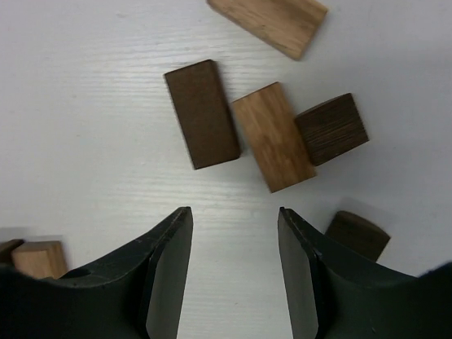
If the dark block at [202, 115] were knocked directly away from the tan block at [272, 136], would it slide toward the right or left edge of the picture?
[1] right
[2] left
[2]
Seen by the camera, which item is not farther right, the tan block at [272, 136] or the dark block at [202, 115]?
[1] the dark block
[2] the tan block
[1]
